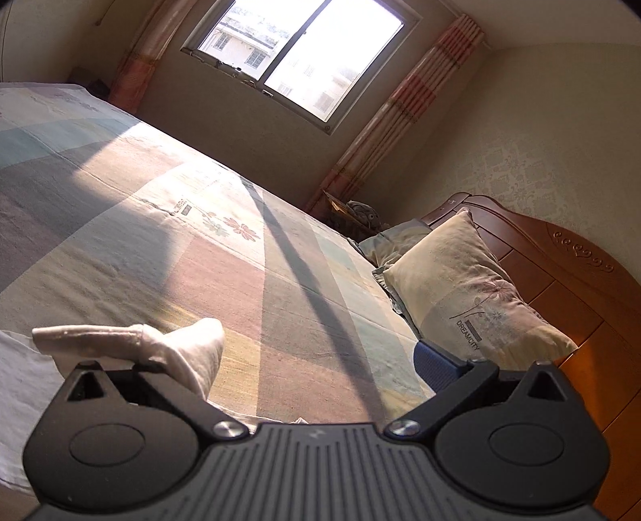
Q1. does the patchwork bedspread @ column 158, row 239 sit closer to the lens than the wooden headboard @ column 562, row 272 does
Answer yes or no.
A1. yes

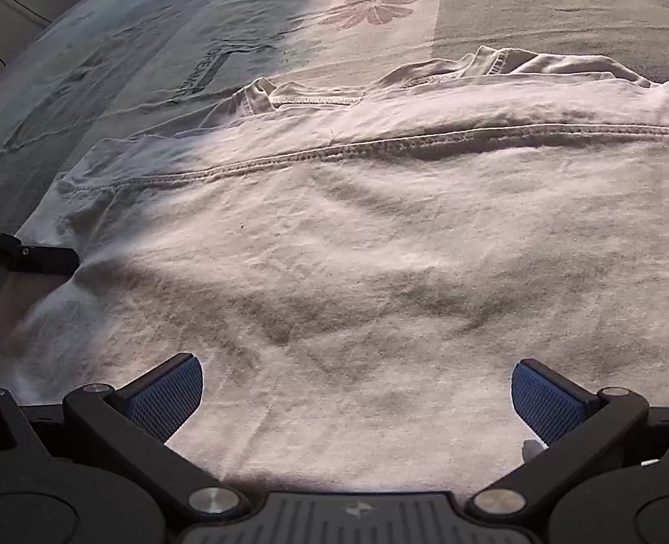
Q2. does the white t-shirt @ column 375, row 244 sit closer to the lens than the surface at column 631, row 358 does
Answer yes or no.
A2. no

